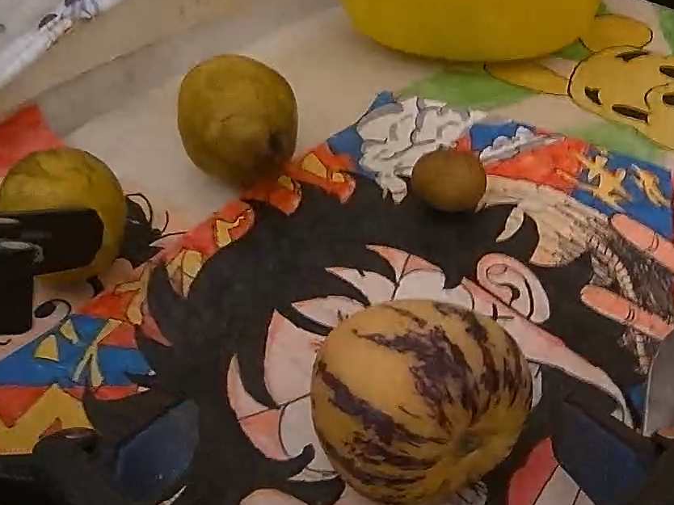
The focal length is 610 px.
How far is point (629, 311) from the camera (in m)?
0.19
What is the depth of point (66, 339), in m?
0.19
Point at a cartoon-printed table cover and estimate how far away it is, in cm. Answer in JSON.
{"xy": [595, 247], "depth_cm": 21.7}
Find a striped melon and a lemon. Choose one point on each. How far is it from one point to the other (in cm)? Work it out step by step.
Striped melon: pixel (419, 389), depth ≈ 12.2 cm
Lemon: pixel (61, 178), depth ≈ 18.8 cm
Gap across the image ≈ 12.9 cm
Depth gap = 18.8 - 12.2 = 6.6 cm
Distance = sqrt(gap across the image^2 + depth gap^2) = sqrt(12.9^2 + 6.6^2) = 14.5 cm
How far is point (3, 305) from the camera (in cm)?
12.6
